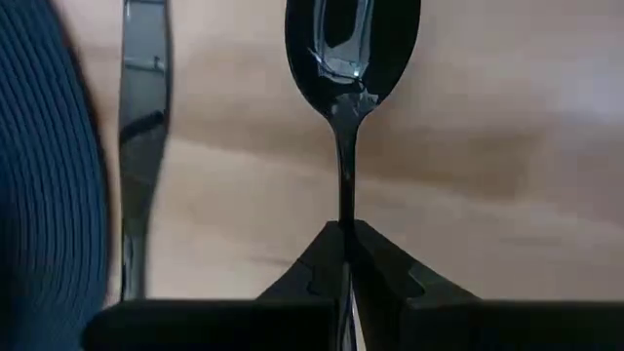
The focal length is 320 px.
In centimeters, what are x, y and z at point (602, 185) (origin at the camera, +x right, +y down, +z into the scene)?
(9.8, 0.3, 10.6)

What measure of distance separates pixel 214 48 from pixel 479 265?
133 millimetres

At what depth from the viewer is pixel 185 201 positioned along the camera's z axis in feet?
0.466

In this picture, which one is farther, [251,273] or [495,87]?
[251,273]

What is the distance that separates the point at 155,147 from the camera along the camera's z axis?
0.441 ft

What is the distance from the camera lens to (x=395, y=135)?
0.114 m

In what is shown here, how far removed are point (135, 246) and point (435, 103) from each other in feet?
0.498

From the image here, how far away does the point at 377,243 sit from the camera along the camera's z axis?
8.4 centimetres

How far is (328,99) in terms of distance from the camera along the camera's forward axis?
0.088 m

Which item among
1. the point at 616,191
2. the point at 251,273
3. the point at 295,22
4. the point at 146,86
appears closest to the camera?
the point at 295,22

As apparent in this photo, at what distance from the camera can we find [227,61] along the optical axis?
0.117 metres

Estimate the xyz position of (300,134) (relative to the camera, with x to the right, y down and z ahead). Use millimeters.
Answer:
(-5, -16, 121)

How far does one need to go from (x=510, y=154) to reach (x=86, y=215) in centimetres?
18.5

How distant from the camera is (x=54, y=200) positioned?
149mm

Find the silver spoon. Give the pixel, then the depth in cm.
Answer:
(348,44), 8.3 cm

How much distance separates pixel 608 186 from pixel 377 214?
7.8cm

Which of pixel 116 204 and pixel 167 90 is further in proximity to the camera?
pixel 116 204

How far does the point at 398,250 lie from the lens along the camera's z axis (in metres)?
0.080
